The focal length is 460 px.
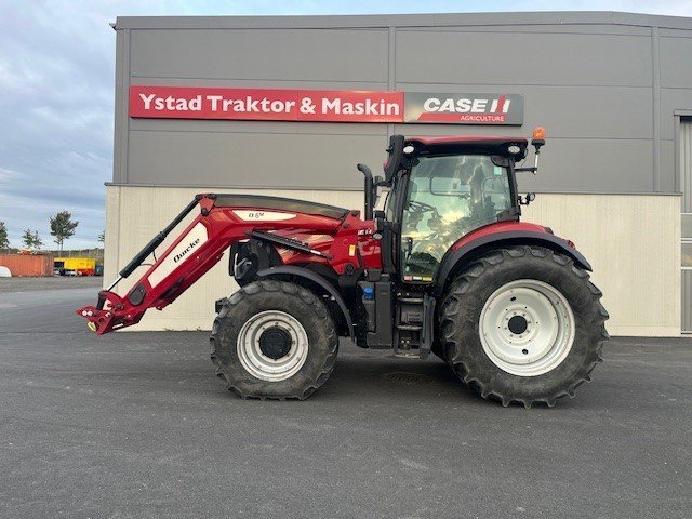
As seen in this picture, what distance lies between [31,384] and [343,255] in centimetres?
352

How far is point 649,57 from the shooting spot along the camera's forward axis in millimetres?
9203

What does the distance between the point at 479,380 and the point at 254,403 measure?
6.53ft

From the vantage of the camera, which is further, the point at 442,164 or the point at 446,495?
the point at 442,164

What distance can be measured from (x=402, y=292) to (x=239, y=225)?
1749 mm

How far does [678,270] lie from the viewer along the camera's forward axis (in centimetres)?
891

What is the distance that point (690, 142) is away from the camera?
9.45 metres

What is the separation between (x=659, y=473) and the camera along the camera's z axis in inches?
115

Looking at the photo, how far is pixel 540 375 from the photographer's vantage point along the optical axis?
411 cm

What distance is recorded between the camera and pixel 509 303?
429cm

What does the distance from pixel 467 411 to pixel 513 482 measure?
50.4 inches

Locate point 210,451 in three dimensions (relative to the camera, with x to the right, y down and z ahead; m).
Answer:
(-0.91, 1.29, 3.12)

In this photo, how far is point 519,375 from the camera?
413cm

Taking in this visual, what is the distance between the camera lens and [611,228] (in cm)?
898

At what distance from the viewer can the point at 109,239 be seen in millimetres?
8945

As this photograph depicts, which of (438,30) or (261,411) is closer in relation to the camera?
(261,411)

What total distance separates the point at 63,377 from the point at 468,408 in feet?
14.2

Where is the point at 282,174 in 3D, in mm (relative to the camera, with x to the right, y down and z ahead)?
(-1255, -1683, 9219)

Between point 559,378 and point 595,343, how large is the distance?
1.45 feet

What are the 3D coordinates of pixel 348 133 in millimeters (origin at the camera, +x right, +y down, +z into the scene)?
(54, -2503, 9234)

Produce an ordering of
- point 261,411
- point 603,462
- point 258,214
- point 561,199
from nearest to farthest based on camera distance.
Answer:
point 603,462 → point 261,411 → point 258,214 → point 561,199

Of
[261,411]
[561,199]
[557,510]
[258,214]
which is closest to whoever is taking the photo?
[557,510]

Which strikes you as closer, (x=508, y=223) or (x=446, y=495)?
(x=446, y=495)
